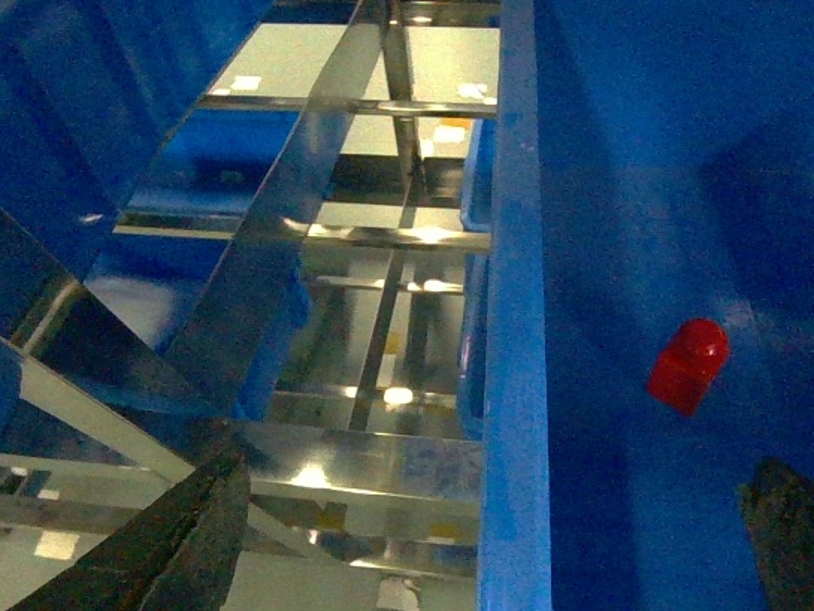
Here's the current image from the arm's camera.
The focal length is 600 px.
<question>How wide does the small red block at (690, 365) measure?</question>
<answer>Roughly 0.031 meters.</answer>
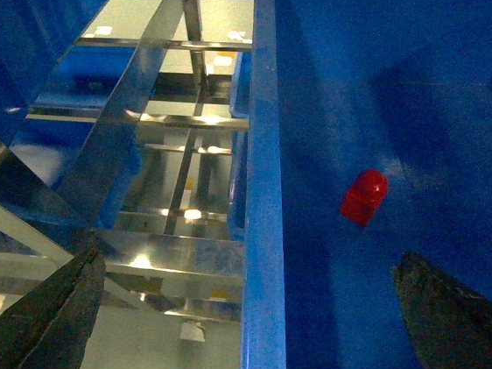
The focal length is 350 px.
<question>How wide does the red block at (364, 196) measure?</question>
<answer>Roughly 0.031 meters.</answer>
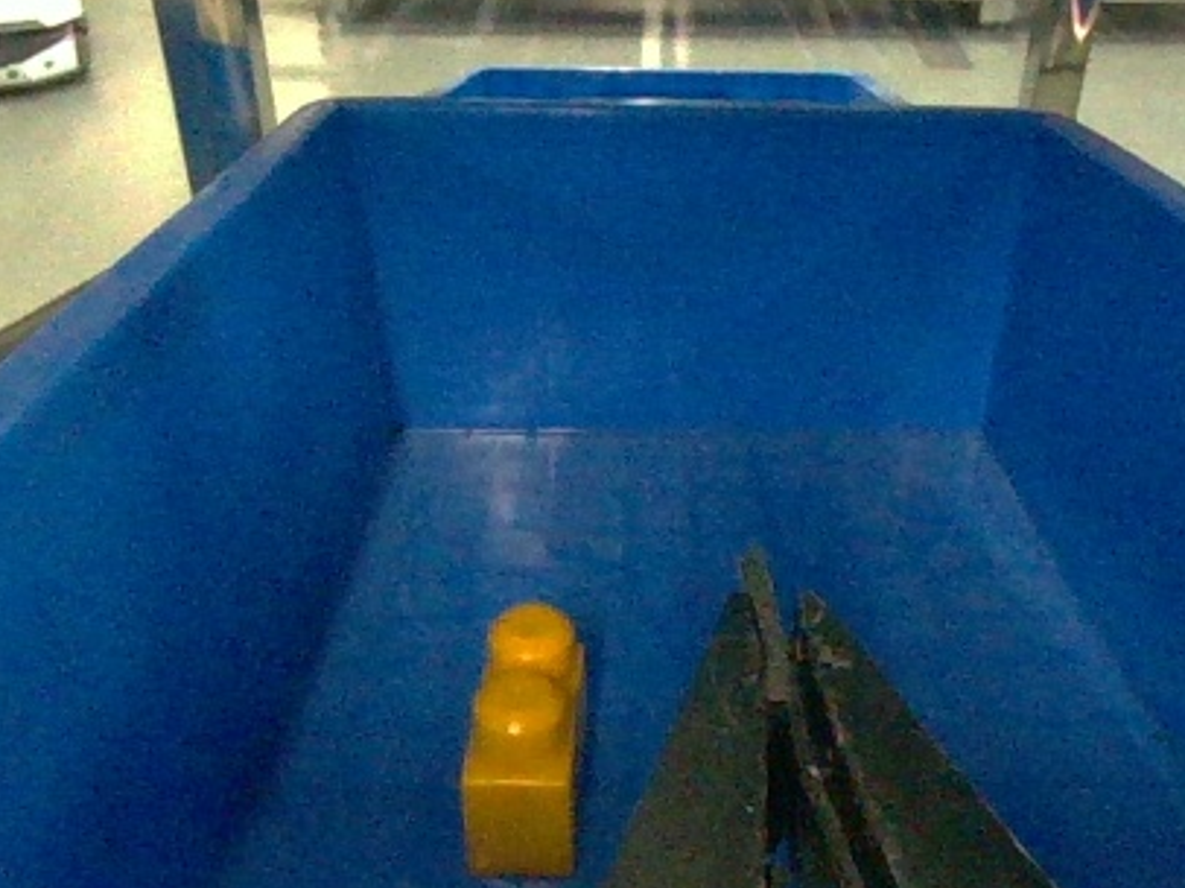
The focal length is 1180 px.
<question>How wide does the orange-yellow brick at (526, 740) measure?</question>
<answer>Roughly 0.032 meters.</answer>
